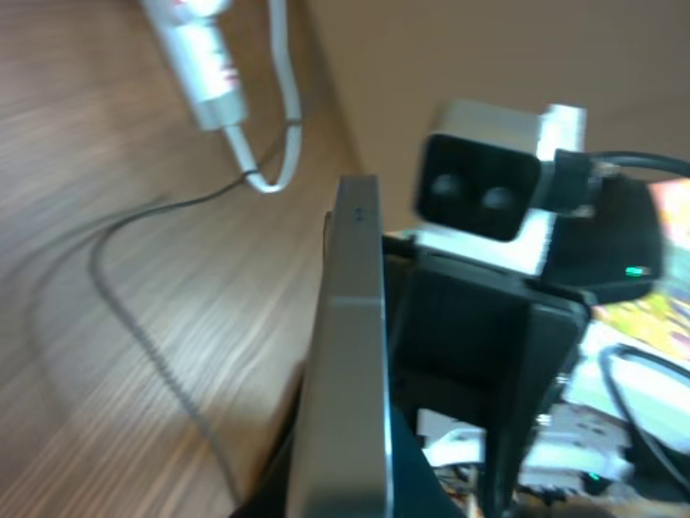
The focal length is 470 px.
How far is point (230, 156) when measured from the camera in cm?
51.5

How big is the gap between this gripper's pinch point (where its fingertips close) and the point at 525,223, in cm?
10.2

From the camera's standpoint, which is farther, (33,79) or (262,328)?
(262,328)

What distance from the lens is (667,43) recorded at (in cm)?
65.9

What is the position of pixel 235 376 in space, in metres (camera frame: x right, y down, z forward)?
(-0.111, 0.119, 0.476)

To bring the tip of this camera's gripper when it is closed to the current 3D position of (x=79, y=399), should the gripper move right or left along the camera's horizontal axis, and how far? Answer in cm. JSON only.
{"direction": "left", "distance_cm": 18.2}

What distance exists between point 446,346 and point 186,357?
29.4cm

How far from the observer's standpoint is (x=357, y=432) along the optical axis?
5.9 cm

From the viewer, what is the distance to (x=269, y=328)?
54.5 centimetres

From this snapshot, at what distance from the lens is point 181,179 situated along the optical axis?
17.34 inches

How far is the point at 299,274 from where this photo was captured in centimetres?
62.8

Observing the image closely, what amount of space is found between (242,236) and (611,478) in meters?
0.429

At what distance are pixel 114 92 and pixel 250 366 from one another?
0.951ft

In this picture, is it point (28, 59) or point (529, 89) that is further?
point (529, 89)

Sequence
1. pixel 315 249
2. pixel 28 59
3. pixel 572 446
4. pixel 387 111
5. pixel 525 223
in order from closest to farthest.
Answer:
1. pixel 525 223
2. pixel 28 59
3. pixel 572 446
4. pixel 315 249
5. pixel 387 111

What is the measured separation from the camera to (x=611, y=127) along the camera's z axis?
741 mm

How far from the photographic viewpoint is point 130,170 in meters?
0.385

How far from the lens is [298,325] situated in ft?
1.991

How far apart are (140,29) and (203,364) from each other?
30.6cm

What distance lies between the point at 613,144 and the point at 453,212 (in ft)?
2.407

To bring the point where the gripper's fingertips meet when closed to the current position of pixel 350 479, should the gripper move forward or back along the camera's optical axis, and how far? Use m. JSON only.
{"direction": "back", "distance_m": 0.040}

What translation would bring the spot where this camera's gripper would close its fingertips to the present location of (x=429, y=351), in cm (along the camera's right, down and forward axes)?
(3.3, 0.5, 9.9)

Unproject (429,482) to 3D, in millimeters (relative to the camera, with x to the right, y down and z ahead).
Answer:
(11, 30, 62)

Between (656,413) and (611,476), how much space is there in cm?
10.6

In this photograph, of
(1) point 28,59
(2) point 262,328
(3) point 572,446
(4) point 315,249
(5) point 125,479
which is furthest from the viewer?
(4) point 315,249

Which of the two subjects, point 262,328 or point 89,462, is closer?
point 89,462

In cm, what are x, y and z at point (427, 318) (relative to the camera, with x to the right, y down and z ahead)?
(3.4, 2.4, 18.8)
